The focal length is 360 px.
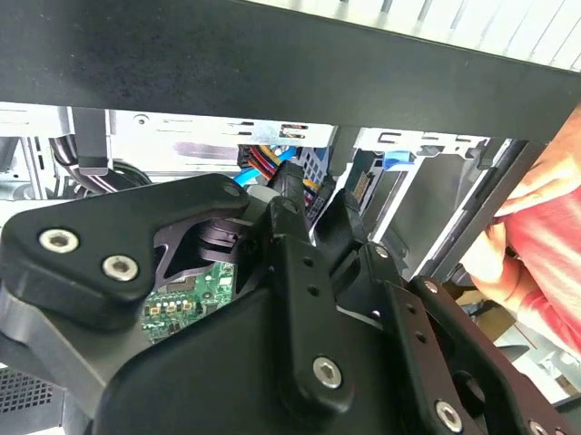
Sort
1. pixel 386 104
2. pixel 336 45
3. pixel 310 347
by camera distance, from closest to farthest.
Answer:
pixel 310 347 < pixel 336 45 < pixel 386 104

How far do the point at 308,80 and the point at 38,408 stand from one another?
0.290m

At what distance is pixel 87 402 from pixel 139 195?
0.157 ft

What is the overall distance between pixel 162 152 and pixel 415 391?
29.0cm

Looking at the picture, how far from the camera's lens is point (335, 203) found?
15.3cm

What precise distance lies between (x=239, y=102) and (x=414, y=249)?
202 mm

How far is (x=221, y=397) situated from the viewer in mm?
61

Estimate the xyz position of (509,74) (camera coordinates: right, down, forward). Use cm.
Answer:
(9.5, -6.0, 15.3)

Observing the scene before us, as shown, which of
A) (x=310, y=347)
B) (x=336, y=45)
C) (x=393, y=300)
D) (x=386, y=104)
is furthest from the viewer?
(x=386, y=104)

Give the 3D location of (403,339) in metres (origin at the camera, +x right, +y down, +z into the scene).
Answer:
(0.027, 0.029, 0.083)

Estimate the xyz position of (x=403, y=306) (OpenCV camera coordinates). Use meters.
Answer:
(0.031, 0.025, 0.096)

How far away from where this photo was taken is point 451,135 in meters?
0.172

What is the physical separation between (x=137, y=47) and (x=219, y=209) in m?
0.051

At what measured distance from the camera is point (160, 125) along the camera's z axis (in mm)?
120

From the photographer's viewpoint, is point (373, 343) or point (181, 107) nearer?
point (373, 343)

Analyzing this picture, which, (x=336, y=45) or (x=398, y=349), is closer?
(x=398, y=349)

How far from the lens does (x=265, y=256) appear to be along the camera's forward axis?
0.110 m

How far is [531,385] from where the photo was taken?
9.2 centimetres

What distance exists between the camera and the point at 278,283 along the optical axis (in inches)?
3.46

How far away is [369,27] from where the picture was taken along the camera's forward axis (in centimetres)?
11.9

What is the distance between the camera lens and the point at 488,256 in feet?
1.755

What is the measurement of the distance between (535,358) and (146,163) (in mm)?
2644

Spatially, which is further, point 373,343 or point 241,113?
point 241,113
